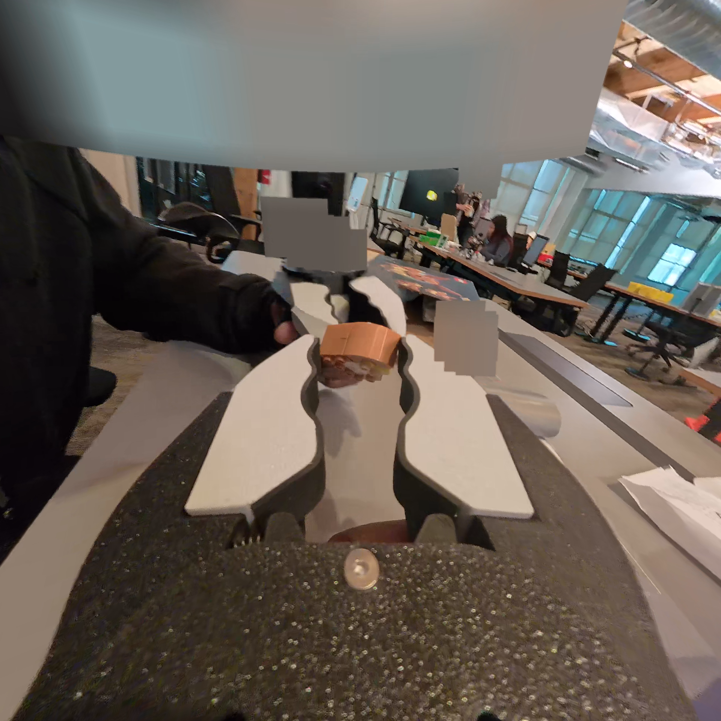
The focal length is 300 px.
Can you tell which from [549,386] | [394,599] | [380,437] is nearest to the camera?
[394,599]

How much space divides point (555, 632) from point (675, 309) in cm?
456.1

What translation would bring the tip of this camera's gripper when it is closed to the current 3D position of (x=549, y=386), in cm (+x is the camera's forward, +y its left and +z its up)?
(34.0, -30.3, -5.2)

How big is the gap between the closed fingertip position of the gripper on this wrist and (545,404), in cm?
29.0

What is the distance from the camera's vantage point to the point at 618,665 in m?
0.041

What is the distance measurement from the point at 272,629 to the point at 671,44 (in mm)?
4245

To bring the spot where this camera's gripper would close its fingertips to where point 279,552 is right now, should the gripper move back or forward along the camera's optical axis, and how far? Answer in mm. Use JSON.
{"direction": "back", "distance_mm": 92}

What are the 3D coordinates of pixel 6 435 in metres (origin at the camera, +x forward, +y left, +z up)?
(0.186, 0.218, -0.046)

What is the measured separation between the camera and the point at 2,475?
0.180 m

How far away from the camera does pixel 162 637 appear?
1.66 inches

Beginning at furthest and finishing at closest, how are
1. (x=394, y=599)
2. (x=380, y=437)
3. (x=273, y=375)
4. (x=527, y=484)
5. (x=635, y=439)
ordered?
(x=635, y=439), (x=380, y=437), (x=273, y=375), (x=527, y=484), (x=394, y=599)

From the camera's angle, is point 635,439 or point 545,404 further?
point 635,439

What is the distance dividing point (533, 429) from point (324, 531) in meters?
0.252

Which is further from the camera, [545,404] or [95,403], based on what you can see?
[95,403]

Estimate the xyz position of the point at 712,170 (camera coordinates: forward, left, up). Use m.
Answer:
(4.811, -5.605, 3.025)

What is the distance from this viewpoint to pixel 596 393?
506 mm

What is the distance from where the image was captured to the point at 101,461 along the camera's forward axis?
202 millimetres

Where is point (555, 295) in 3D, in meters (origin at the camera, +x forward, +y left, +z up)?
(2.387, -1.536, 0.514)

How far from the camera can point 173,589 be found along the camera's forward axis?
0.047m

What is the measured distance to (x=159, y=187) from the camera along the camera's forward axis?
1.511 meters

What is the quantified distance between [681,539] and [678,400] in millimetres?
4010

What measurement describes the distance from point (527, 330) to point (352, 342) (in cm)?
74.6

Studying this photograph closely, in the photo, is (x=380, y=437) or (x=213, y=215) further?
(x=213, y=215)

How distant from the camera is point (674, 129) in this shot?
4652mm

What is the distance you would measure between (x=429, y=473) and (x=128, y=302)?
390 millimetres

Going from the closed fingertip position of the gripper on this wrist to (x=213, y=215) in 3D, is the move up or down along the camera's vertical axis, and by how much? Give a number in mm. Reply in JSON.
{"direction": "up", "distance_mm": 223}

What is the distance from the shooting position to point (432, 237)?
390.8 centimetres
